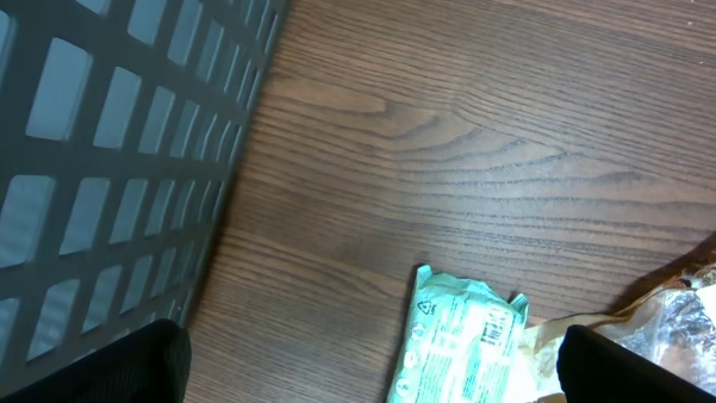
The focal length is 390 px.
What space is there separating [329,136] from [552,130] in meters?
0.159

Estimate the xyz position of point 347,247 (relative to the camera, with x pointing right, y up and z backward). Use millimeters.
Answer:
(-8, -34, -285)

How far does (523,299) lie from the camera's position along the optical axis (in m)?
0.264

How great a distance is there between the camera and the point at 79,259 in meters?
0.135

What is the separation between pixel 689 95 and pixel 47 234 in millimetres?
363

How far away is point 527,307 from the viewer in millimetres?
258

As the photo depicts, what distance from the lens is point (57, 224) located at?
119 mm

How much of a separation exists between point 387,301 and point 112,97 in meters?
0.214

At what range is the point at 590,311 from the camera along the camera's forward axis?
26.9cm

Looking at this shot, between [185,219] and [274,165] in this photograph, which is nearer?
[185,219]

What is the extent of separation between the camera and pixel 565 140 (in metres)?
0.269

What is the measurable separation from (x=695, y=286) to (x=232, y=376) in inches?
12.68

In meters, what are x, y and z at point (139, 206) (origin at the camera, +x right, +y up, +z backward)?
(-0.092, -0.002, -0.165)

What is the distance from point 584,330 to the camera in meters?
0.086

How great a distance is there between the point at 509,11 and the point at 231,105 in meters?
0.203

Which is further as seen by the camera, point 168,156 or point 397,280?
point 397,280

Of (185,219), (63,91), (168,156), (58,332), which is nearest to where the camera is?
(63,91)

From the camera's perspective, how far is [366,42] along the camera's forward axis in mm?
282

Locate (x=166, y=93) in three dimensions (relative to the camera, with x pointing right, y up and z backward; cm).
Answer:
(-7.7, 4.3, -15.7)

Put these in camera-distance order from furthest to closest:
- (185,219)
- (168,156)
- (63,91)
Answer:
(185,219) > (168,156) > (63,91)

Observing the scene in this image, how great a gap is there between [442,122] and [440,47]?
54 millimetres

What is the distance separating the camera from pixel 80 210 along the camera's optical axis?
12.8cm

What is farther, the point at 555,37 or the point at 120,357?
the point at 555,37
